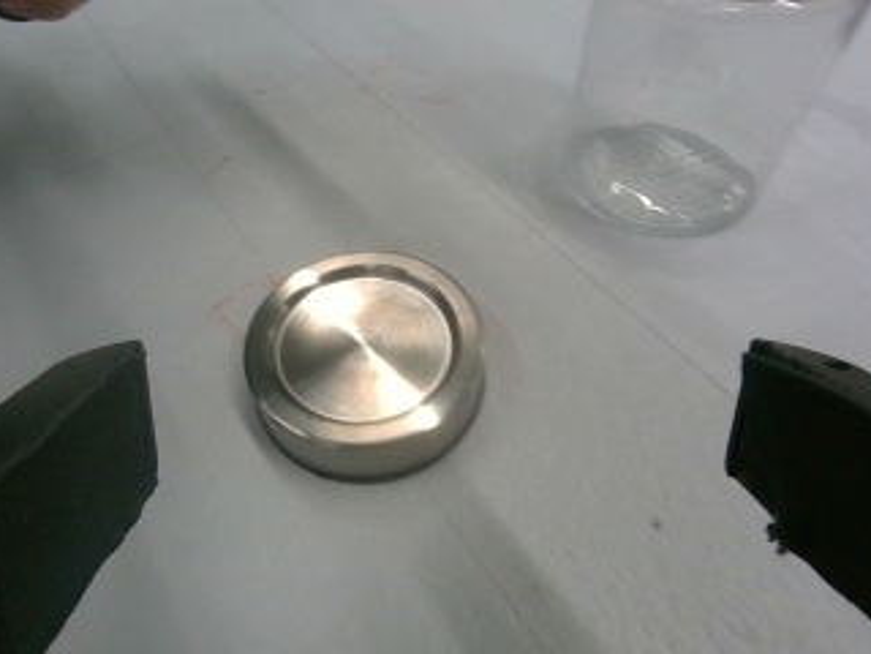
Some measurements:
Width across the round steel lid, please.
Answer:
Around 0.068 m.
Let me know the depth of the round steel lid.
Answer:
Around 0.172 m.
